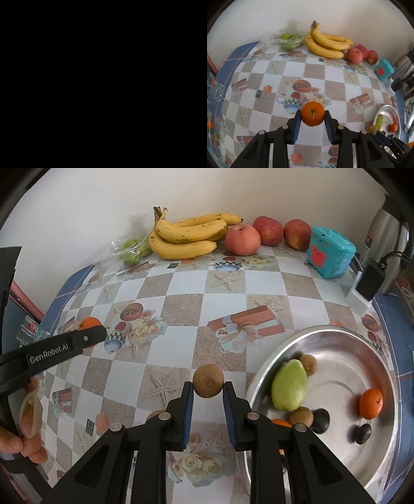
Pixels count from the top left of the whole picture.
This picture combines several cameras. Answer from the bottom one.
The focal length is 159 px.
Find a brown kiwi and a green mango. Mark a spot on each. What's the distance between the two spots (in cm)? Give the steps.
Brown kiwi: at (208, 381), depth ≈ 11.5 cm
Green mango: at (290, 384), depth ≈ 13.4 cm
Gap in the image plane ≈ 8.0 cm
Depth gap = 13.4 − 11.5 = 1.9 cm
Total distance = √(gap in the image plane² + depth gap²) = √(8.0² + 1.9²) = 8.2 cm
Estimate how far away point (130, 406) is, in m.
0.185
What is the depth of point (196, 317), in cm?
22.9
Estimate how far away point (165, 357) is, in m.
0.209
